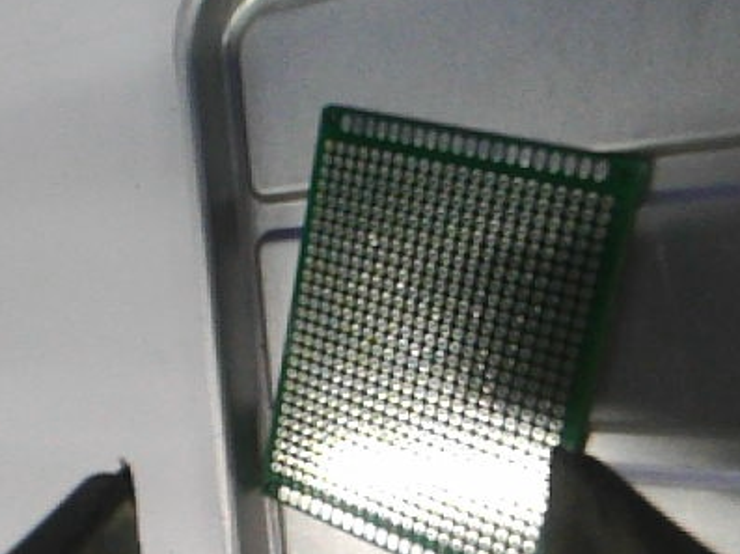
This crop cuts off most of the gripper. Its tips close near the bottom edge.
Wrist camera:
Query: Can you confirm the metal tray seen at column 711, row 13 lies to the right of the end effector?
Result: Yes
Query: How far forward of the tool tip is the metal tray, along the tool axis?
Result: Close to 4.5 cm.
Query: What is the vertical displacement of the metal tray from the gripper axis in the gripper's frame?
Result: It's 6.0 cm up.
